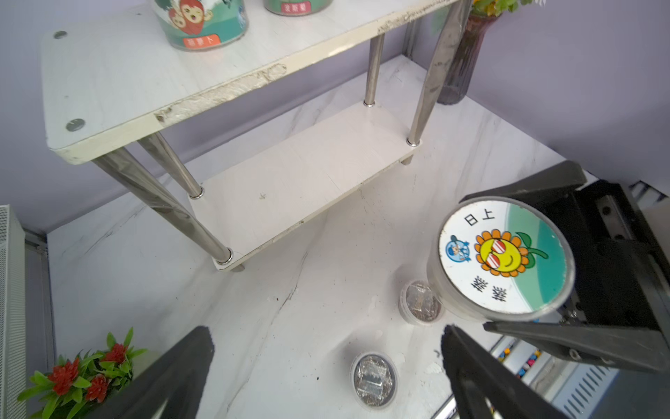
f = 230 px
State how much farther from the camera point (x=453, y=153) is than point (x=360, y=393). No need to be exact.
285mm
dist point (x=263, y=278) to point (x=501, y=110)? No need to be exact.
763mm
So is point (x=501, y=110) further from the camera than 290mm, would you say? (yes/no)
Yes
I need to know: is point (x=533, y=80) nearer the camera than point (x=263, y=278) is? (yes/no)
No
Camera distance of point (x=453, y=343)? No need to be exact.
90mm
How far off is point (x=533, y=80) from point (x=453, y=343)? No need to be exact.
759mm
